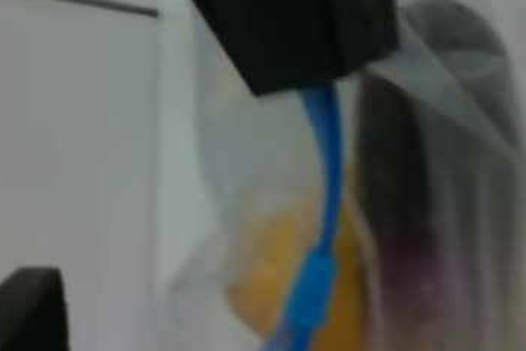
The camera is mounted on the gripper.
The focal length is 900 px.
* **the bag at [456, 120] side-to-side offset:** right: 4.6 centimeters
